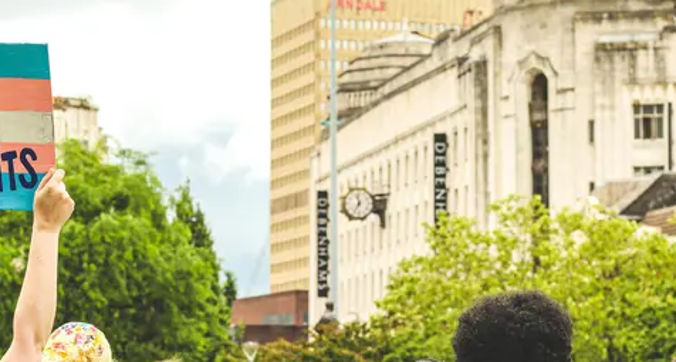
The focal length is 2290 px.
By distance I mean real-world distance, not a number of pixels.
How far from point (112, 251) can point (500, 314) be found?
2185 inches

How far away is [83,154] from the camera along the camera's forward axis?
66.0 m

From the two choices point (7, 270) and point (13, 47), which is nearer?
point (13, 47)

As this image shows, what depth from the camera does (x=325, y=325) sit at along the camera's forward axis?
65.9 metres

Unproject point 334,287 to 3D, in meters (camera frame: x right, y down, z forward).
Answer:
(-0.12, 3.52, 75.48)

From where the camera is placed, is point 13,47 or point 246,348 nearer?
point 13,47

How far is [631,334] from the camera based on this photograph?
5745cm

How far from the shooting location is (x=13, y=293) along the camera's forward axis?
202 ft

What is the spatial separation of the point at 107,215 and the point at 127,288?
7.37ft

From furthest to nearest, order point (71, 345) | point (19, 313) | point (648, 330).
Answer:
point (648, 330)
point (71, 345)
point (19, 313)

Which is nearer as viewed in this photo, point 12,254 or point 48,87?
point 48,87

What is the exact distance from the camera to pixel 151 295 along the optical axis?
6211cm

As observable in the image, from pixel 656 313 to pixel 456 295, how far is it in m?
8.47

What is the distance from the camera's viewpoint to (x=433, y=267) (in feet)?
216

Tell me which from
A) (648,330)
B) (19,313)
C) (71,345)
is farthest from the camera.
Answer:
(648,330)

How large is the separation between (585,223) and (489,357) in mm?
59005

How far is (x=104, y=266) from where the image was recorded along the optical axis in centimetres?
6135

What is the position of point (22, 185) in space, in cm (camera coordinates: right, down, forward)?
(-93, 1, 674)

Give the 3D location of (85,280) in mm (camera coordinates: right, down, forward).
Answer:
(-6752, 2663, 61187)

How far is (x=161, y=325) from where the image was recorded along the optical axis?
62.2m

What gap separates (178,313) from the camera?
204 feet

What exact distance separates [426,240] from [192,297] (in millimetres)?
8953

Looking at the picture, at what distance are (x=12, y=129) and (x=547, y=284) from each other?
179 feet
